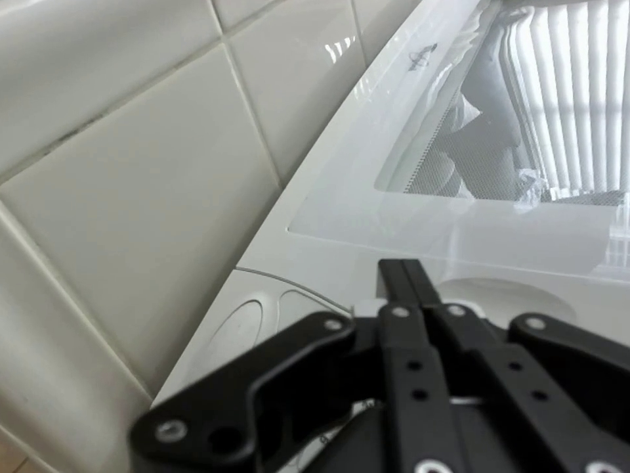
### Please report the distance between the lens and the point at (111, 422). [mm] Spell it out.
Two hundred thirty-two millimetres.

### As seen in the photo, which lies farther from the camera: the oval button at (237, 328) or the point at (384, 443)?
The oval button at (237, 328).

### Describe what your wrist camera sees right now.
A black gripper with silver screws reaches up from the bottom of the view, in front of a white appliance that looks like a microwave. The appliance has a shiny window with reflections in it, and part of a panel with oval outlines shows near the gripper. Glossy white tiles with grout lines fill the left side.

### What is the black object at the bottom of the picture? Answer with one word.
Gripper

